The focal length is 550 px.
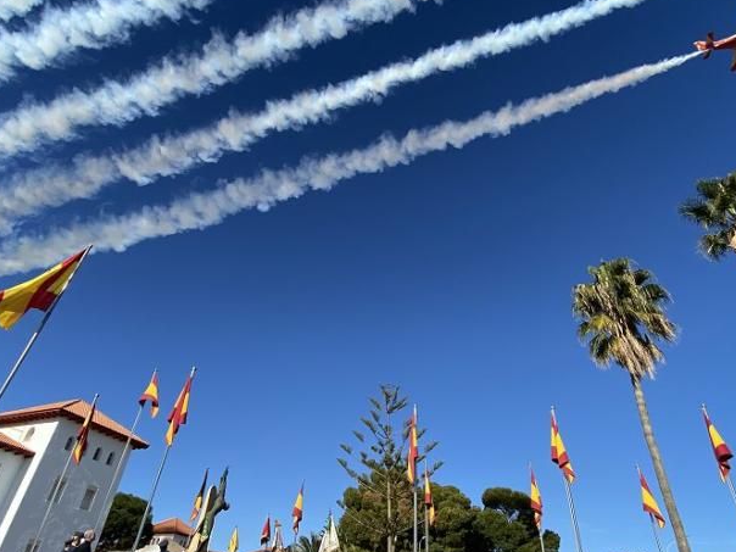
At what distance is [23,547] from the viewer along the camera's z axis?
3598 centimetres

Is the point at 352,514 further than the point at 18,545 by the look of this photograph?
Yes

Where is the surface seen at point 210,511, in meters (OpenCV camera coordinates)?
(-6.44, 9.66, 22.65)

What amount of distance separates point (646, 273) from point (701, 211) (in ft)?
17.0

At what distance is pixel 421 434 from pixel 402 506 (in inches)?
205

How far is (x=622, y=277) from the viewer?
83.7 ft

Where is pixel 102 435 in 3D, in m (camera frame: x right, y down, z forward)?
(-19.75, 11.95, 41.39)

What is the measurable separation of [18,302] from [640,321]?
23.6 m

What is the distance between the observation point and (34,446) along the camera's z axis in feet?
127

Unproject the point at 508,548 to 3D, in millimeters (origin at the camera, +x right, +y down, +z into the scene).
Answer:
(14515, 27967, 55895)

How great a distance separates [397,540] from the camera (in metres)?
36.8

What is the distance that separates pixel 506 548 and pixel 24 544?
141ft

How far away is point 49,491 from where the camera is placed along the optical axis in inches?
1485

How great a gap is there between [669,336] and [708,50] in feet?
39.3

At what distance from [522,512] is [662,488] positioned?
143ft

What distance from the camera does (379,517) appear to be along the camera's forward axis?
36552 mm

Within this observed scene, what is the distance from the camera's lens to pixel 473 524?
2144 inches

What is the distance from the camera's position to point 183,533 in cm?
6024

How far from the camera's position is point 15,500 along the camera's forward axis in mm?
36348
